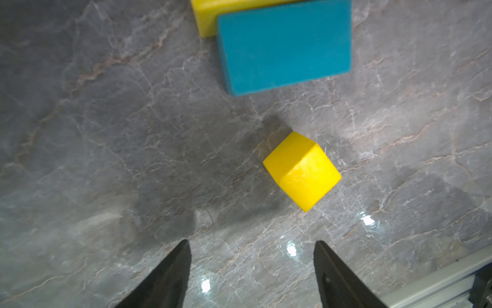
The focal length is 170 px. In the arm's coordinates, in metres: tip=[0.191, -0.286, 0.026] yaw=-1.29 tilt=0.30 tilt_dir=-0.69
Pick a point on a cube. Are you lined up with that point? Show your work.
Cube: at (301, 169)
Where the gripper would land: (243, 228)
Offset right in the image ≈ 0.022 m
Offset up in the image ≈ 0.046 m
Image right, in the arm's axes = (cos(yaw), sin(yaw)) = (cos(-1.29), sin(-1.29)) = (0.277, -0.961)
Image up, in the arm's axes = (-sin(yaw), cos(yaw)) = (0.961, 0.277)
Move = offset right × image right + offset up × image up = 0.022 × (0.277, -0.961) + 0.046 × (0.961, 0.277) = (0.050, -0.008) m
Goal = tip + move = (0.191, -0.286) + (0.050, -0.008) = (0.241, -0.294) m
Length of the move = √(0.050² + (-0.008)²) = 0.051 m
Lined up (within 0.02 m)? 0.051 ≥ 0.02, so no
